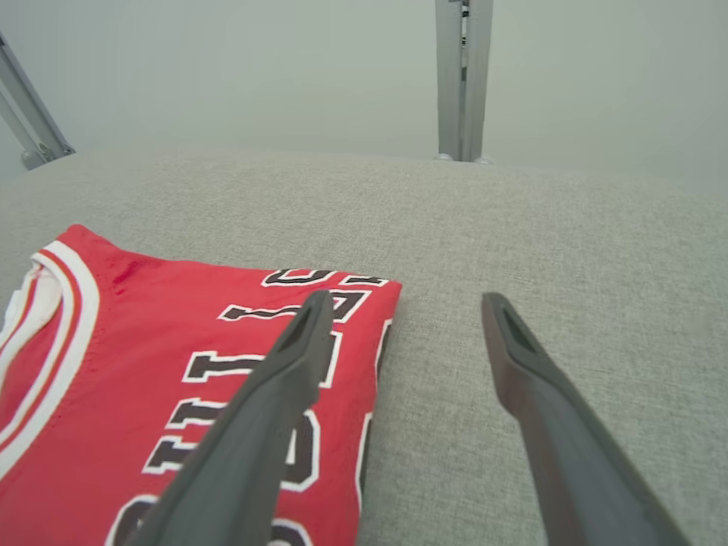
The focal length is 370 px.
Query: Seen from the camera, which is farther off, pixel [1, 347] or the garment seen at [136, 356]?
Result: Given pixel [1, 347] and the garment seen at [136, 356], the farther one from the lens is pixel [1, 347].
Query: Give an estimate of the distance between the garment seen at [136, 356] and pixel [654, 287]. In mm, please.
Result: The segment joining the garment seen at [136, 356] and pixel [654, 287] has a length of 263 millimetres.
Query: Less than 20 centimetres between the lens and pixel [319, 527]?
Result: yes
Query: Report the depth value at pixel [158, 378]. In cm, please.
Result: The estimated depth of pixel [158, 378] from the camera is 15.8 centimetres.
